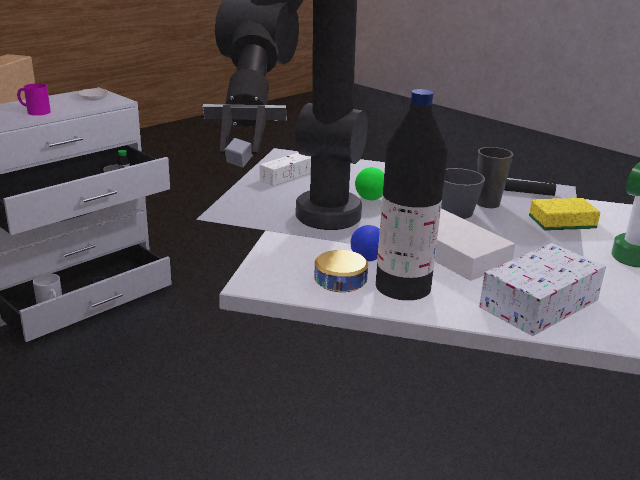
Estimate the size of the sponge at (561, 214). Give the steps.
Physical size ≈ 12.6 cm
Edge pixels: (529, 214), (599, 214)
Size in the image = 599 - 529 = 70 px
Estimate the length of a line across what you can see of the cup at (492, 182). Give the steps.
Physical size ≈ 12.1 cm
Edge pixels: (491, 207), (495, 147)
Size in the image = √((495 - 491)² + (207 - 147)²) = 60 px
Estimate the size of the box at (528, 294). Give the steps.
Physical size ≈ 18.8 cm
Edge pixels: (489, 312), (599, 264)
Size in the image = √((599 - 489)² + (312 - 264)²) = 120 px
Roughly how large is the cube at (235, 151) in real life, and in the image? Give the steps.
Physical size ≈ 3.3 cm
Edge pixels: (226, 148), (250, 156)
Size in the image = √((250 - 226)² + (156 - 148)²) = 25 px
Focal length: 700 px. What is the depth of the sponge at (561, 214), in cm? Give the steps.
Distance = focal length · physical size / size in the image = 700 · 12.6 / 70 = 126.0 cm
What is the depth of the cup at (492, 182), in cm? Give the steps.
Distance = focal length · physical size / size in the image = 700 · 12.1 / 60 = 141.2 cm
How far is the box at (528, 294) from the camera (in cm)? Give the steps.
Distance = focal length · physical size / size in the image = 700 · 18.8 / 120 = 109.7 cm
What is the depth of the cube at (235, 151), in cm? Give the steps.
Distance = focal length · physical size / size in the image = 700 · 3.3 / 25 = 92.4 cm
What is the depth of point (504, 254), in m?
1.165
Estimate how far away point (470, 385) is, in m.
2.233
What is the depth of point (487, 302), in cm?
104.7
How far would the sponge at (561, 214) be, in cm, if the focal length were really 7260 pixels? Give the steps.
Distance = focal length · physical size / size in the image = 7260 · 12.6 / 70 = 1306.8 cm
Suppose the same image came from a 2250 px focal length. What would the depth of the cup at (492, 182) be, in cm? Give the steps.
Distance = focal length · physical size / size in the image = 2250 · 12.1 / 60 = 453.8 cm
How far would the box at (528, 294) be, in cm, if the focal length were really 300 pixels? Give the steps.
Distance = focal length · physical size / size in the image = 300 · 18.8 / 120 = 47.0 cm
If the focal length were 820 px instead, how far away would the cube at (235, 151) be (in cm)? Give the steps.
Distance = focal length · physical size / size in the image = 820 · 3.3 / 25 = 108.2 cm
